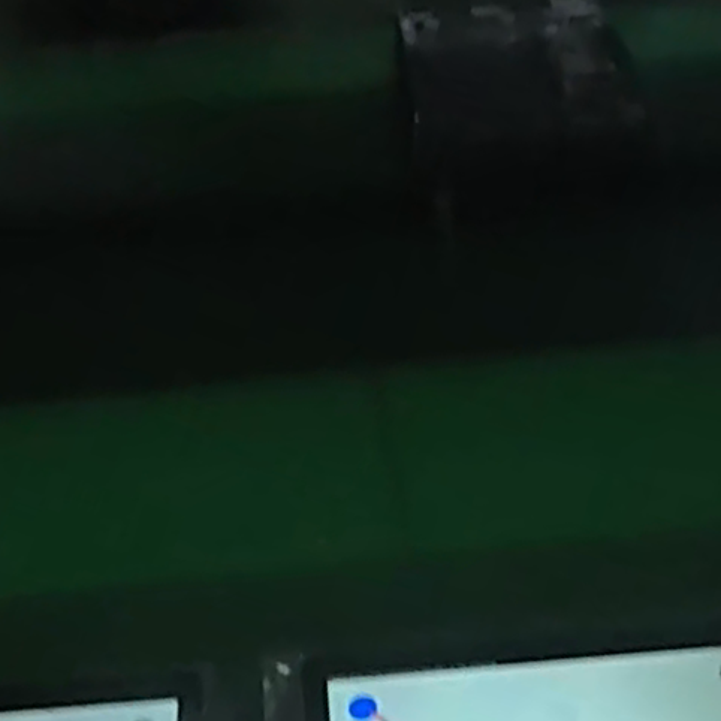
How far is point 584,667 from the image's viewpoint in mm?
346

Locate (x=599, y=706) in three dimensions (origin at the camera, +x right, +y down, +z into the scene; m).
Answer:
(0.078, 0.113, 0.333)

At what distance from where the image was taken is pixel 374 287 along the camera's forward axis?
710mm

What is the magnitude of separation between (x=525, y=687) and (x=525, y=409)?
199 mm

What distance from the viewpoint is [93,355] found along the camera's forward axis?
2.528 ft

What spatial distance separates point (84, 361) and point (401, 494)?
0.375 meters

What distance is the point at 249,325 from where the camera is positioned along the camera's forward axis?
30.53 inches

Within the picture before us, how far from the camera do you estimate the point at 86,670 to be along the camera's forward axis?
1.195 ft

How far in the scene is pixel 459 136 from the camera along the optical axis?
691mm

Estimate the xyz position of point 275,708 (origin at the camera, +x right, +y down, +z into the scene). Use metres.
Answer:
(-0.029, 0.118, 0.344)

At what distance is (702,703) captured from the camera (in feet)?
1.098

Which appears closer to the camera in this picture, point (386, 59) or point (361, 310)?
point (361, 310)

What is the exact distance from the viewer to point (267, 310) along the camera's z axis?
2.550 feet

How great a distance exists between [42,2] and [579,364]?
26.45 inches

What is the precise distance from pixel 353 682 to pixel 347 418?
0.629 feet

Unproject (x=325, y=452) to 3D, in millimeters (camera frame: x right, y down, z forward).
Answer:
(-17, 45, 501)

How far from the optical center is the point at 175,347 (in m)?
0.782

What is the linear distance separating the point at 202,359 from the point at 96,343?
0.265ft

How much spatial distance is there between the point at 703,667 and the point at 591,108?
44.4cm
